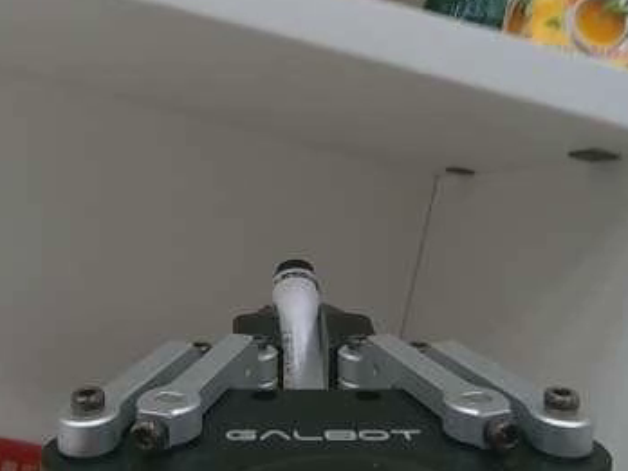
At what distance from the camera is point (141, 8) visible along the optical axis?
0.196m

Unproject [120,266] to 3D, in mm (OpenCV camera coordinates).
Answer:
(-116, 18, 422)

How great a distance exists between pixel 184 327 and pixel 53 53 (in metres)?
0.188

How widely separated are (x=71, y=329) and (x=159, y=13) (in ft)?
0.888

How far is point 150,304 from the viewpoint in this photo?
42.6 centimetres

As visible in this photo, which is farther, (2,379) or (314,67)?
(2,379)

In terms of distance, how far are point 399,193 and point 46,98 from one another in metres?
0.224

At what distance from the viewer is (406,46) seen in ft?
0.656

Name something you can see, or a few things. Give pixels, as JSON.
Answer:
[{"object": "pen", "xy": [295, 307]}]

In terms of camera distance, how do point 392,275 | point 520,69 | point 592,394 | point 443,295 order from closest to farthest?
1. point 520,69
2. point 592,394
3. point 443,295
4. point 392,275

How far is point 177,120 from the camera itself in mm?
421

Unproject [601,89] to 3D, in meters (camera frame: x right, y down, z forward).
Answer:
(0.085, -0.043, 0.211)

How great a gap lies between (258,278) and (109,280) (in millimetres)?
90

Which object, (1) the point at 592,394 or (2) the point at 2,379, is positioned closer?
(1) the point at 592,394

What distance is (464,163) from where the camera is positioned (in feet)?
1.202

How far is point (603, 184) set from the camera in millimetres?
264

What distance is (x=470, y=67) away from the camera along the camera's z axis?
0.204 metres

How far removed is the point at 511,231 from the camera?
33.1 cm
